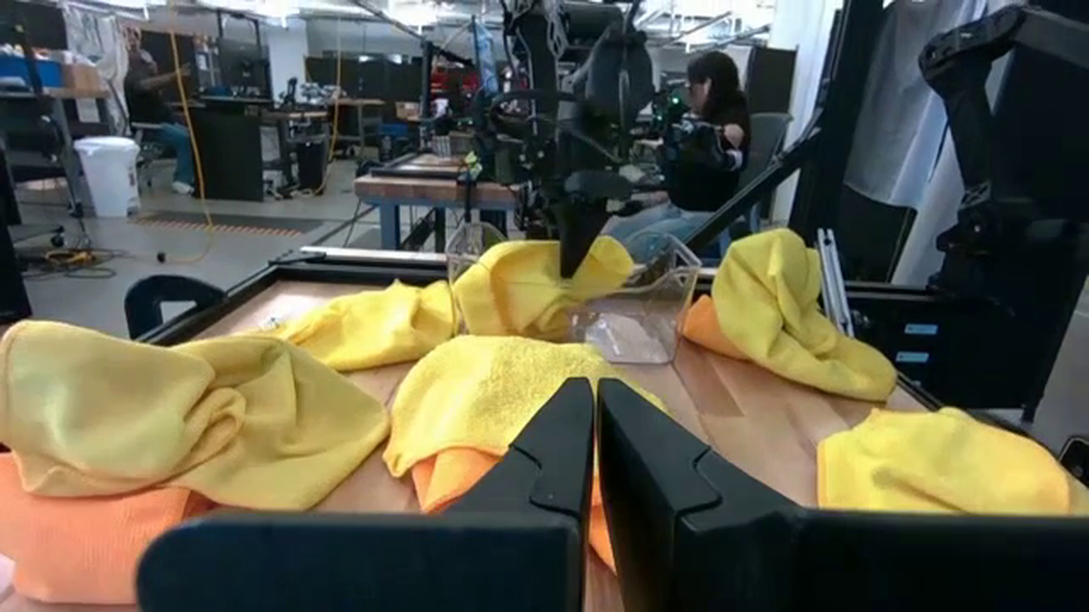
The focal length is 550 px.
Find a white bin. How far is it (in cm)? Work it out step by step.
Pixel: (108, 152)
Endpoints: (107, 136), (107, 216)
Apparent size = 216 − 136 = 80 px
Physical size ≈ 53.7 cm
Distance = focal length × physical size / apparent size = 550 × 53.7 / 80 = 369.2 cm
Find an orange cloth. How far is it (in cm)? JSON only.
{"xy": [74, 538], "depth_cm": 26.2}
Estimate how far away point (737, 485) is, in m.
0.064
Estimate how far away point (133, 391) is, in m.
0.300
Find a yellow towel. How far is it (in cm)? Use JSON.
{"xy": [222, 417], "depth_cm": 33.1}
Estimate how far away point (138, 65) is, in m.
3.761
